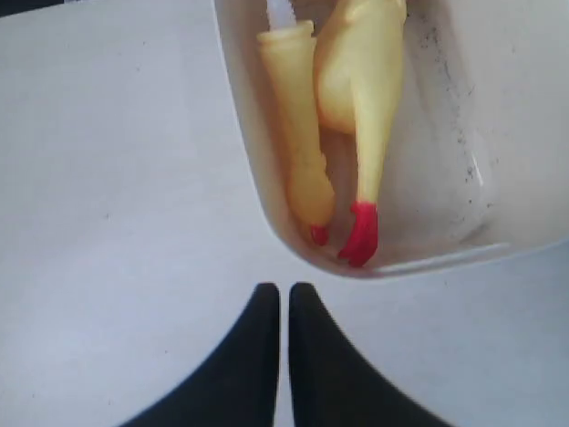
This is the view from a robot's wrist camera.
<question>For this image, is the camera closer to the spot at pixel <367, 312> or not, when compared with the spot at pixel <41, 10>?</question>
<answer>yep</answer>
<question>I'd like to know the distance between the spot at pixel <236, 212> and the spot at pixel <367, 312>. Report lengths in inches.</question>
<answer>They're about 5.1 inches apart.</answer>
<question>How far does the spot at pixel <7, 91> lie from the point of view of this shot? Report lengths in inches.</question>
<answer>Roughly 16.1 inches from the viewpoint.</answer>
<question>How far does the spot at pixel <12, 276> lie from the point of view of this shot? Report lengths in inches.</question>
<answer>Maybe 15.2 inches.</answer>
<question>Estimate the distance from the camera to the spot at pixel <496, 32>. Report lengths in inches.</question>
<answer>Around 12.1 inches.</answer>
